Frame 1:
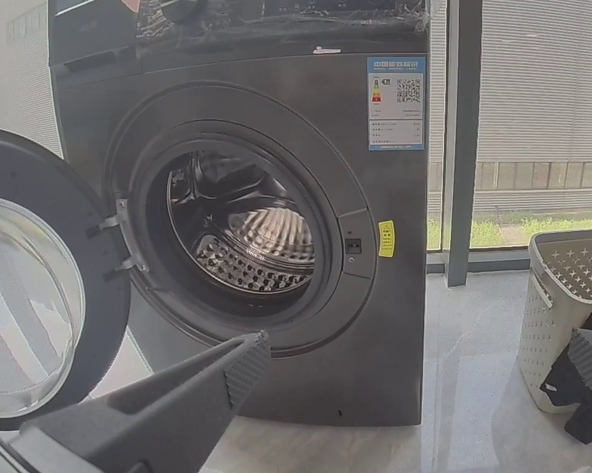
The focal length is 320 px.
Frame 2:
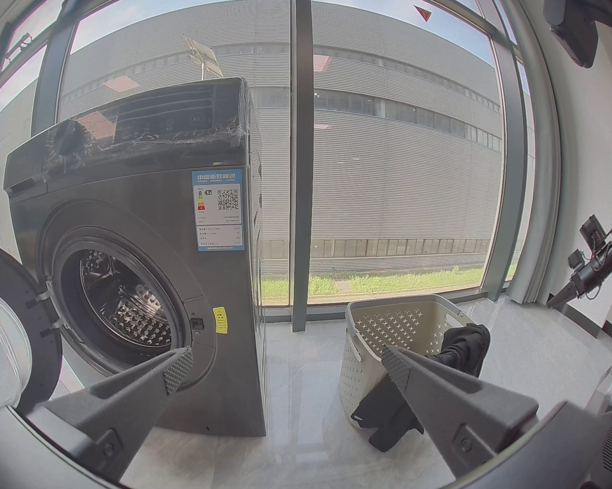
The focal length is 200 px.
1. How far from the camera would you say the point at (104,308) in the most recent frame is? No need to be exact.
372 mm.
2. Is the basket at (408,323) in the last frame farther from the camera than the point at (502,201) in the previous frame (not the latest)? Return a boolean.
False
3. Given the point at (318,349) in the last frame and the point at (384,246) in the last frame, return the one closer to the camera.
The point at (318,349) in the last frame.
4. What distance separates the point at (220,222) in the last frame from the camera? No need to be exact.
257 mm.
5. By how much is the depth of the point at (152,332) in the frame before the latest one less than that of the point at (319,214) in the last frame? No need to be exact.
272 mm.
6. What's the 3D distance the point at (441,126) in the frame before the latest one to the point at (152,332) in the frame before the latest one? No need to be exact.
926 mm.
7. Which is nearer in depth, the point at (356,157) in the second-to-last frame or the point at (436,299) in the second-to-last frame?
The point at (356,157) in the second-to-last frame.
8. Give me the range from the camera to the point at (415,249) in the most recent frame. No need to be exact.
1099 mm.
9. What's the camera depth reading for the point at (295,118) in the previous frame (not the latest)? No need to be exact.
381 mm.
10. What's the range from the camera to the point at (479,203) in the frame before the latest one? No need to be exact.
978 mm.
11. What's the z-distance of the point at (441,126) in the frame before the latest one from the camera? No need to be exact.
868 mm.
